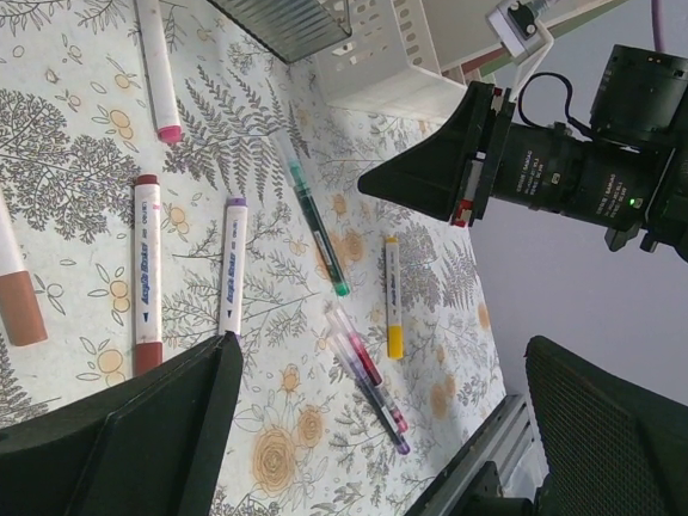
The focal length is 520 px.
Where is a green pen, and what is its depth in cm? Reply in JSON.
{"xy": [290, 163], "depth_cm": 41.1}
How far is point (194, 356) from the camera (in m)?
0.122
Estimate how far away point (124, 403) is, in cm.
9.1
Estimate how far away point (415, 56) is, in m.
0.511
